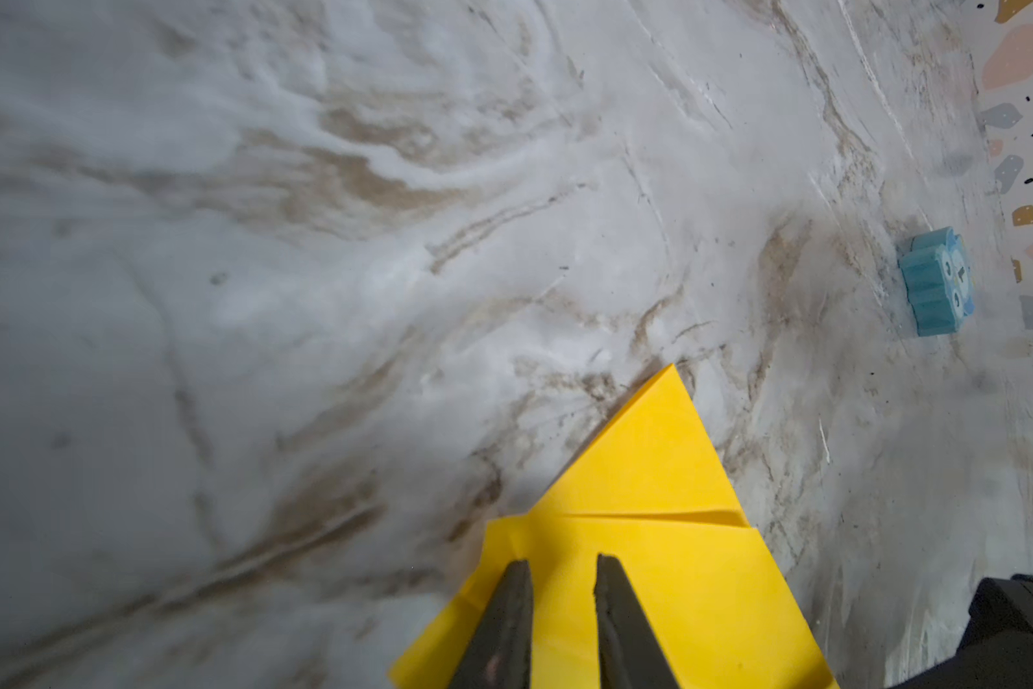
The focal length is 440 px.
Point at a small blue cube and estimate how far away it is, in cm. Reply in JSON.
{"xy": [935, 267], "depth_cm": 25.6}
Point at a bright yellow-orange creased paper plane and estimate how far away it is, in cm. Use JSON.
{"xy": [641, 502], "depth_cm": 12.0}
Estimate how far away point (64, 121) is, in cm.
6.6
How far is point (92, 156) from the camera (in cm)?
6.7
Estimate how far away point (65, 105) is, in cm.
6.6
